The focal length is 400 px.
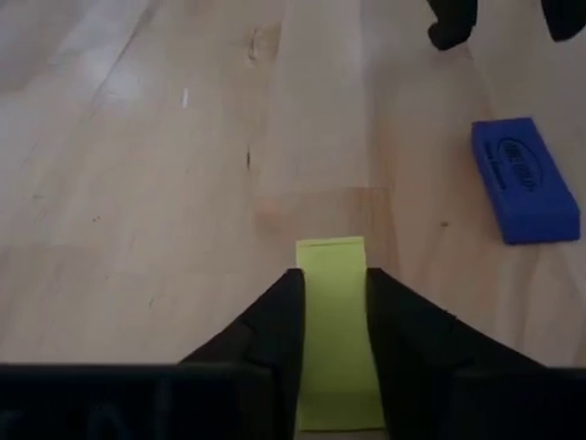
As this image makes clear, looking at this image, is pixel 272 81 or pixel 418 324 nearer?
pixel 418 324

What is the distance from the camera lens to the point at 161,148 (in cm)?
14.2

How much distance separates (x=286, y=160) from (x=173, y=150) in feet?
0.138

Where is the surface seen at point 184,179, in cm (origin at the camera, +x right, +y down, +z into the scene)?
(-3.5, -1.3, 12.9)

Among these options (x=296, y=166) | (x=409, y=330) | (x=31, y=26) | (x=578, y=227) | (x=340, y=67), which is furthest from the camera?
(x=31, y=26)

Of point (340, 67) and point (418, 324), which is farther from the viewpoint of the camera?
point (340, 67)

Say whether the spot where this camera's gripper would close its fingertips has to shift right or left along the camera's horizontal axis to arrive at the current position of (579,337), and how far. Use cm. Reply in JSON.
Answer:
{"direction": "right", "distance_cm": 4.8}

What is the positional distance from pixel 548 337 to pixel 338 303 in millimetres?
46

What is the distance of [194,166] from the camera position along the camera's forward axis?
132 millimetres

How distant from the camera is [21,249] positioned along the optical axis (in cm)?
12.3

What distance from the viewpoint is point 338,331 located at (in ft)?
0.297

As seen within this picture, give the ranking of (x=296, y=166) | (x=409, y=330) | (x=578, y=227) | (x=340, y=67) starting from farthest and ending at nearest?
1. (x=340, y=67)
2. (x=296, y=166)
3. (x=578, y=227)
4. (x=409, y=330)

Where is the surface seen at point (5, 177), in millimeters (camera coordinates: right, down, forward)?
(-105, -15, 146)

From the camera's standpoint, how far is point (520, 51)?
145 millimetres

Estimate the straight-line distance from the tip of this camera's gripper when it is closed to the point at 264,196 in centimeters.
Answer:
3.6

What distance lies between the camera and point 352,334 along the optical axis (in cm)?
9.0

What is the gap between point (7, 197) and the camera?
13.9 centimetres

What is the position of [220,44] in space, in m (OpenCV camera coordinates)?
(-0.033, -0.079, 0.179)

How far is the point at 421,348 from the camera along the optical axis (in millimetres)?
66

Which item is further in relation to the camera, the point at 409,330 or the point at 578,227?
the point at 578,227

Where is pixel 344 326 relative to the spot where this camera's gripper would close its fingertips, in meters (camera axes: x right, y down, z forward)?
(-0.001, 0.005, -0.018)

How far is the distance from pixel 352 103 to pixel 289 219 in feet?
0.182

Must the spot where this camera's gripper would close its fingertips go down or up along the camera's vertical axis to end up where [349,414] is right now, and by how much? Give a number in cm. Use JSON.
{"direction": "down", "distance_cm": 2.1}

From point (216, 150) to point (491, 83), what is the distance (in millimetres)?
99

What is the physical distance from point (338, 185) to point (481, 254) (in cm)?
4.3

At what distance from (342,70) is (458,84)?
44mm

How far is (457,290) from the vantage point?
9.4 cm
